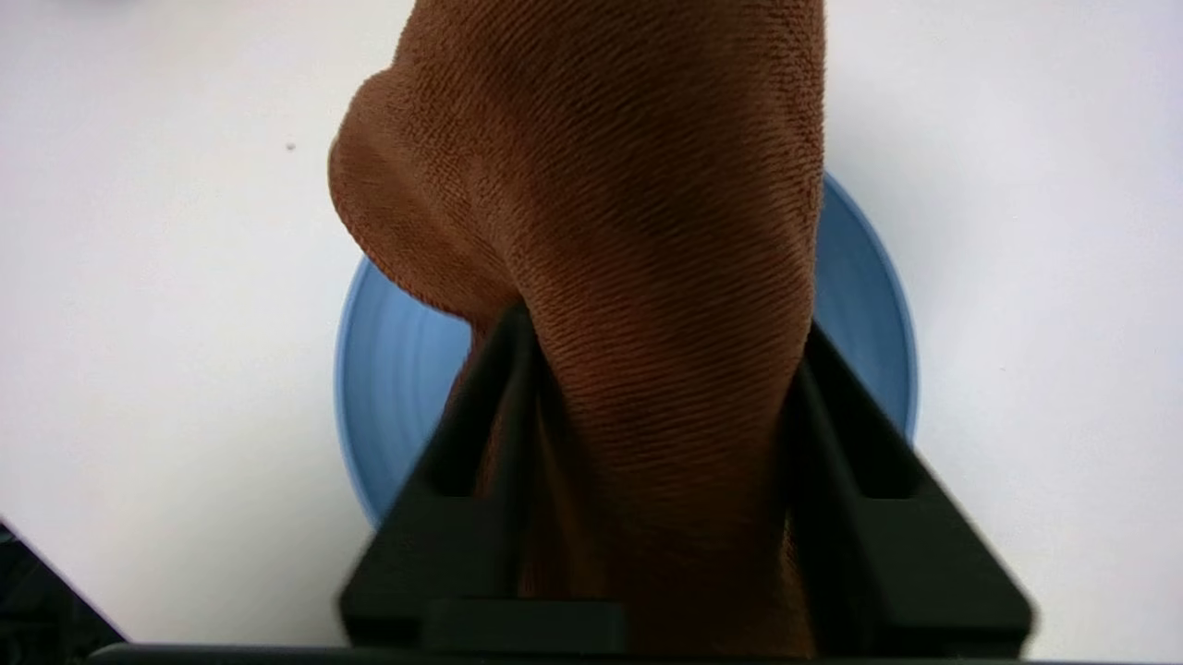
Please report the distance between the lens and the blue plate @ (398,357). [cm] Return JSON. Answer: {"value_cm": 23}
